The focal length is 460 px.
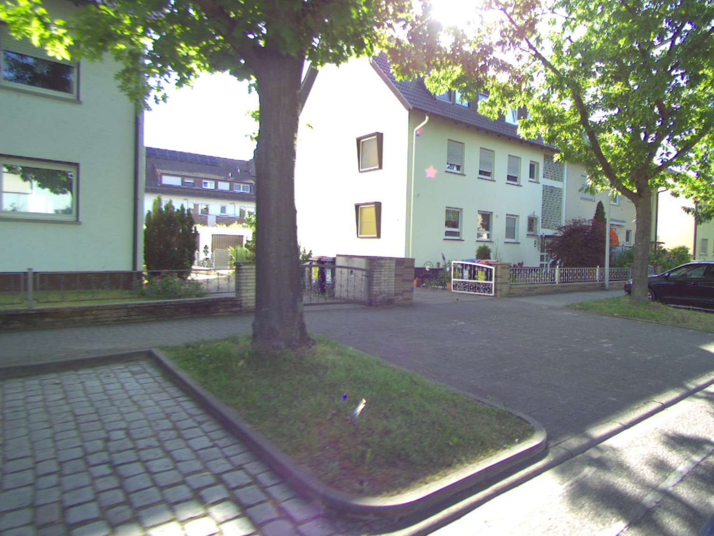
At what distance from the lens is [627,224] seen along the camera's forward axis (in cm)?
2928

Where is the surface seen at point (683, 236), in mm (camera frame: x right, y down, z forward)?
(27765, -2580, 37672)

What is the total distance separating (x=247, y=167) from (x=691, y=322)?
183 ft

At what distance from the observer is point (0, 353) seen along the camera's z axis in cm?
551

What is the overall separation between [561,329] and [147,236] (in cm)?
1054

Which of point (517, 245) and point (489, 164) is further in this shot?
point (517, 245)

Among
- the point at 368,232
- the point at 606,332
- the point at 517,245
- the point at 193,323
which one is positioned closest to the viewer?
the point at 193,323

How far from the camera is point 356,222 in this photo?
67.5 feet

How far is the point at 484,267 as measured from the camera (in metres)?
14.3

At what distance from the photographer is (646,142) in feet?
34.8

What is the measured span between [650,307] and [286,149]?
34.8 ft

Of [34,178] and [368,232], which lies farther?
[368,232]

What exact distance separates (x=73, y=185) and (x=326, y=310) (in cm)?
707

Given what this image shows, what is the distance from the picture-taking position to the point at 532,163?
75.1ft

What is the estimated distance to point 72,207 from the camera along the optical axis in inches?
456

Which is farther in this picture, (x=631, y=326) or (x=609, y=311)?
(x=609, y=311)

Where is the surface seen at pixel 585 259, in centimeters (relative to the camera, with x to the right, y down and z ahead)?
(968, -35, 1895)

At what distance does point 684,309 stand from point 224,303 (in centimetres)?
1152

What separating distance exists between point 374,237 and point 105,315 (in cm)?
1305

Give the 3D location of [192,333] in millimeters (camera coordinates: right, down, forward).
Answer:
(-2417, 927, 6986)

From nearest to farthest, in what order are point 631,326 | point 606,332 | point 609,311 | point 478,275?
point 606,332
point 631,326
point 609,311
point 478,275

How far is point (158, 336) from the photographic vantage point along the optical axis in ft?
21.7

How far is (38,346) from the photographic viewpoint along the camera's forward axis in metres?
5.93
